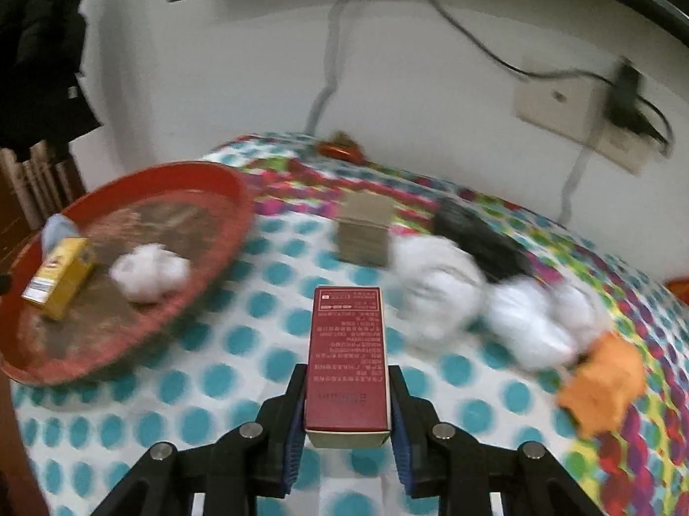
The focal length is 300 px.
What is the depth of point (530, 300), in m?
0.169
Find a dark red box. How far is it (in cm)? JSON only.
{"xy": [349, 345], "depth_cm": 11.2}
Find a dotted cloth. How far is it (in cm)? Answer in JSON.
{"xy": [232, 341], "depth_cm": 19.4}
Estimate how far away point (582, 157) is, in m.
0.248
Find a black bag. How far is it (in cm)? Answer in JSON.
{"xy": [487, 239], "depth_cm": 21.1}
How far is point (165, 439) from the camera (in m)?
0.141
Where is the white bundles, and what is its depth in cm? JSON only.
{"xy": [442, 283], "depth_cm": 17.3}
